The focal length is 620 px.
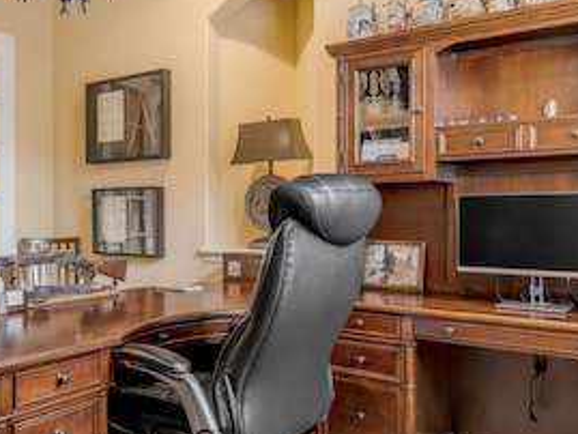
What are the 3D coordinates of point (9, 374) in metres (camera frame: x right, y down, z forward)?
(-0.73, 0.42, 1.49)

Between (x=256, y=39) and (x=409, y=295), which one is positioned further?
(x=256, y=39)

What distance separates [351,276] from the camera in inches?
78.8

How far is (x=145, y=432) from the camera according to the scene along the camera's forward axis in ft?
6.39

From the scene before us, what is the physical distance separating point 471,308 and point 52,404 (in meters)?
1.78

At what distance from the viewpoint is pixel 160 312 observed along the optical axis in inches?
91.5

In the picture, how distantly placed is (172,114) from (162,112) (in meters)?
0.07

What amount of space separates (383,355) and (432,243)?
2.29 feet

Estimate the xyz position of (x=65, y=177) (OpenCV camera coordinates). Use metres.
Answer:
(-1.68, -0.30, 4.39)

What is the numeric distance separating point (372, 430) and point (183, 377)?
136 centimetres

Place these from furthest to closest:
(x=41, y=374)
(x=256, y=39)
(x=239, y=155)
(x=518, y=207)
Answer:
(x=256, y=39) → (x=239, y=155) → (x=518, y=207) → (x=41, y=374)

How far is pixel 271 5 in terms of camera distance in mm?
4301

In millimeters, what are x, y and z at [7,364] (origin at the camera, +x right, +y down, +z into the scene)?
(-716, 378, 1450)

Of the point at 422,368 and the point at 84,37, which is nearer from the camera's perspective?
the point at 422,368

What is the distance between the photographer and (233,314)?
2508 mm

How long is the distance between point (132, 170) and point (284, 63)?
4.27 ft

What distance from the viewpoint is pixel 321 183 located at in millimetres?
1790

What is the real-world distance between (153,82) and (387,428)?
97.9 inches

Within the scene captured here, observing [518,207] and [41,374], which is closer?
[41,374]

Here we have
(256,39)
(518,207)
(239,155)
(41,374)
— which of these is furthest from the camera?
(256,39)

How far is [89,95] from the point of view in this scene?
4213 millimetres

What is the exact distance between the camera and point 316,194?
1756 millimetres

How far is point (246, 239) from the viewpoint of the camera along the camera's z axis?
4.09 metres
